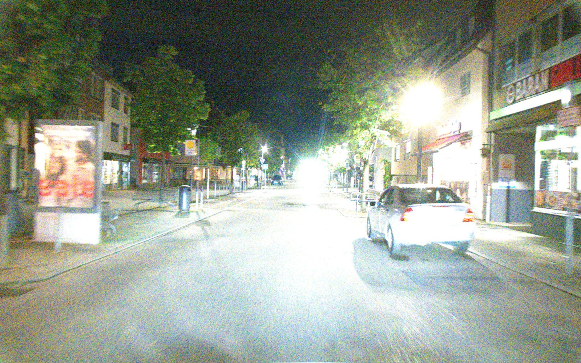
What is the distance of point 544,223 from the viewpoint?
581 inches

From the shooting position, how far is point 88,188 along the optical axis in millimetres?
10916

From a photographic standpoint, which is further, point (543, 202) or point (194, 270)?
point (543, 202)

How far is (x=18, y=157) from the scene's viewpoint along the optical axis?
2522 centimetres

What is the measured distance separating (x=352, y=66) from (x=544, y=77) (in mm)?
9461

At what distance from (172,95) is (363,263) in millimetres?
16201

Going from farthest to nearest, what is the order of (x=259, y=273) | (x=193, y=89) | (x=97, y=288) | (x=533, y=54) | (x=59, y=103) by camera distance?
(x=193, y=89), (x=533, y=54), (x=59, y=103), (x=259, y=273), (x=97, y=288)

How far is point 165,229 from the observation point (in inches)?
556

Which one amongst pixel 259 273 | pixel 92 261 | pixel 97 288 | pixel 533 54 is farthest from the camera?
pixel 533 54

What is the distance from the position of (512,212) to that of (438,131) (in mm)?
8444

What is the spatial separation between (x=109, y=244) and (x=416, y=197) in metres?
6.55

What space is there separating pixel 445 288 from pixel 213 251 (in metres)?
4.92

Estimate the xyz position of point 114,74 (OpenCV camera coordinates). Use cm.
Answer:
(-1644, -955, 4652)

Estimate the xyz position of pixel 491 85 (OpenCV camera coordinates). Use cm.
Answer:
(780, -354, 1917)

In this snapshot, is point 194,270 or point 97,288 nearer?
point 97,288

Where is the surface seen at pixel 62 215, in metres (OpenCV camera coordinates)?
(-4.39, 0.62, 9.63)

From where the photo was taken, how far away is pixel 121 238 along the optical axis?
39.4ft

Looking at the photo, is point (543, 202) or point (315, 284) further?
point (543, 202)

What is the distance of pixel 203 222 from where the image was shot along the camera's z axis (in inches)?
666

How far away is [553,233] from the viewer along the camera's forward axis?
47.0ft

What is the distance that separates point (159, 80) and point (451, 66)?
13824 mm

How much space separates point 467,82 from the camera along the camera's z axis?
73.3 ft

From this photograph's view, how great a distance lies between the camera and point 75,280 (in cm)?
728
